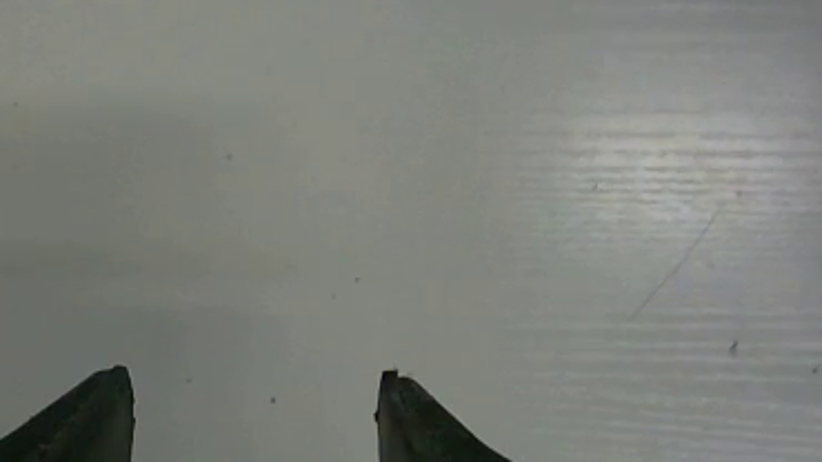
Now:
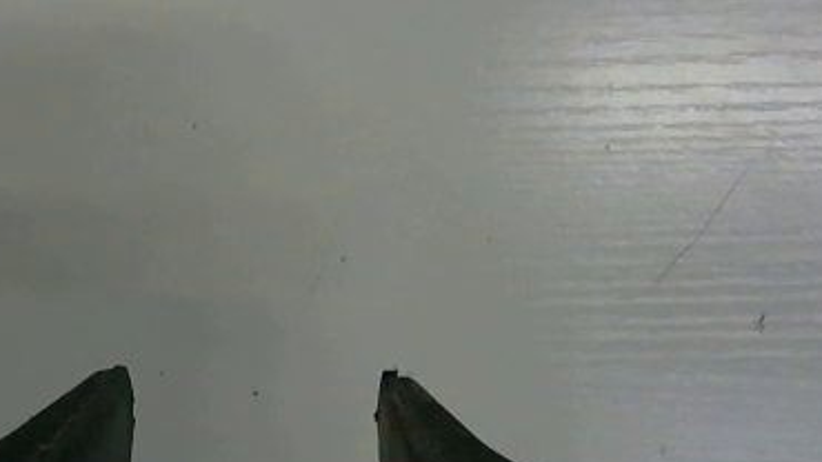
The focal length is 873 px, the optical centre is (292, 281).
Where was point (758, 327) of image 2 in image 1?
[731, 353]
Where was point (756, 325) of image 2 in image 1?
[729, 351]
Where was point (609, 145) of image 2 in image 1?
[596, 185]
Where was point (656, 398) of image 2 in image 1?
[638, 416]
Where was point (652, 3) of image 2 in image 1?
[634, 62]
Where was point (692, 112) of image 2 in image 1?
[669, 157]
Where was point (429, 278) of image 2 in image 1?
[434, 299]
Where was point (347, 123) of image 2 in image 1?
[364, 159]
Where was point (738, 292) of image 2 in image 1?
[712, 320]
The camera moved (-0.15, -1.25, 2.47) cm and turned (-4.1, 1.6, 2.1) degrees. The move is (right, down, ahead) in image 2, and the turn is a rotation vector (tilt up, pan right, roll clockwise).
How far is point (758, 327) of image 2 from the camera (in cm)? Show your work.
In image 1: (731, 353)
Lens distortion: small
Corrected for the turn = (731, 353) rotated by (4.1, -1.6, -2.1) degrees = (701, 274)
Shift in x = 701 − 758 = -57 px
Pixels from centre = 701 − 292 = 409 px
Depth = (focal length × move right − pixels from centre × move ahead) / shift = (873 × (-0.15) − 409 × 2.47) / (-57) = (-130.95 − 1010.23) / (-57) = -1141.18 / (-57) = 20.0 cm
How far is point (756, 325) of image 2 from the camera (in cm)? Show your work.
In image 1: (729, 351)
Lens distortion: small
Corrected for the turn = (729, 351) rotated by (4.1, -1.6, -2.1) degrees = (699, 273)
Shift in x = 699 − 756 = -57 px
Pixels from centre = 699 − 292 = 407 px
Depth = (focal length × move right − pixels from centre × move ahead) / shift = (873 × (-0.15) − 407 × 2.47) / (-57) = (-130.95 − 1005.29) / (-57) = -1136.24 / (-57) = 19.9 cm
